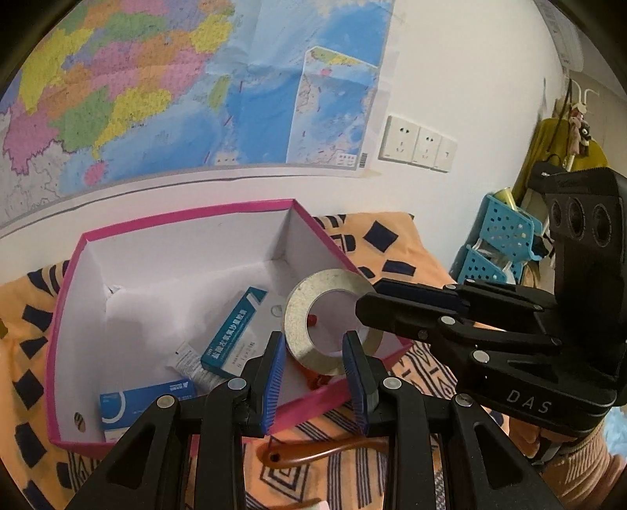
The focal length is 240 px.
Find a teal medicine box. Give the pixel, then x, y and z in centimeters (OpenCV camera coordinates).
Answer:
(235, 330), at (-8.2, 5.6, 23.8)

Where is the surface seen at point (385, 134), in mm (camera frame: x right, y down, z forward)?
(126, -251, 360)

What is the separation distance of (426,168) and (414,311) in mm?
484

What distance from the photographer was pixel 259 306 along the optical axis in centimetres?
26.9

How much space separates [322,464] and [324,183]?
389 mm

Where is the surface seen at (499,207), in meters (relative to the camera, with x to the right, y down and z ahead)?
(0.651, -0.241, 0.639)

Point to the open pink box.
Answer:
(188, 214)

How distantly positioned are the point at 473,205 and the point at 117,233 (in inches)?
36.42

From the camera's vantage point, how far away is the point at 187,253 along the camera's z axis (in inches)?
11.35

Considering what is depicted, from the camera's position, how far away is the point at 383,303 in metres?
0.115

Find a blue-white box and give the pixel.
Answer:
(145,404)

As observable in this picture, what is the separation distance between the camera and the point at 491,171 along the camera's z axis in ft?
1.979

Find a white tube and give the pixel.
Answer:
(192, 363)

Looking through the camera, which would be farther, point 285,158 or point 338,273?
point 285,158

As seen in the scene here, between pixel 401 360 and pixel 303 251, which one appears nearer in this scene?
pixel 401 360

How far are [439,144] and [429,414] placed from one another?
0.549 metres

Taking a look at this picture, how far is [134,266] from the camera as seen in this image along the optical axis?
254 millimetres

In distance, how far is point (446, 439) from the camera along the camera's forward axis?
58 millimetres

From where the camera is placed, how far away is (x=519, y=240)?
600 millimetres

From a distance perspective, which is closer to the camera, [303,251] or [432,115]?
[303,251]

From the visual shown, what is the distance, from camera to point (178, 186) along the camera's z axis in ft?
0.884
